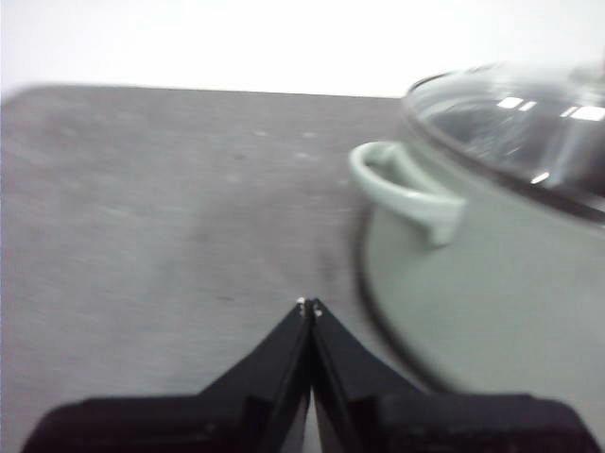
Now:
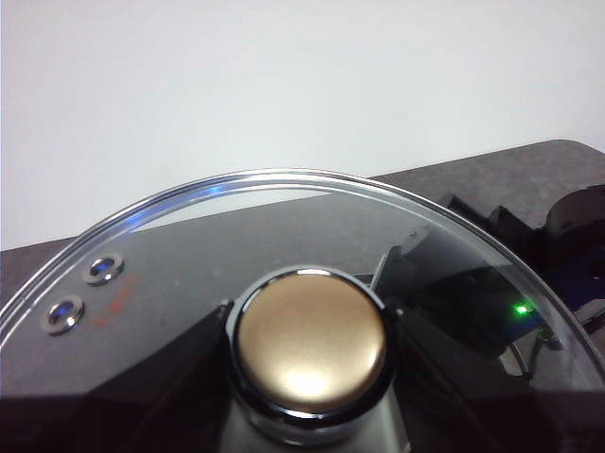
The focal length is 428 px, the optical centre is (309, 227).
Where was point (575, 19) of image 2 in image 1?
out of view
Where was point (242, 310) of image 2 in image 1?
moved
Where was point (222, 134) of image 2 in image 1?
out of view
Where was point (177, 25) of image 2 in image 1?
out of view
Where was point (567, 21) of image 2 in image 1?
out of view
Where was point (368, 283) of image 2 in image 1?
out of view
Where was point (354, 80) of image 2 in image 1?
out of view
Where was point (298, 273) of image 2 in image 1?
out of view
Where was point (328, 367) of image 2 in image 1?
out of view
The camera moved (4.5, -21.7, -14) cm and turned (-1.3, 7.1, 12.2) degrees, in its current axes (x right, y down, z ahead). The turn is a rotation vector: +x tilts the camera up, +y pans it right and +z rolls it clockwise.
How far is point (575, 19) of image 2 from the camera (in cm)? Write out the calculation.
In image 1: out of view, so can't triangulate
Depth ~ 88.8 cm
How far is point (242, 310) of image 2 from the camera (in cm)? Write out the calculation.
In image 1: it moved, so can't triangulate
Depth ~ 10.8 cm
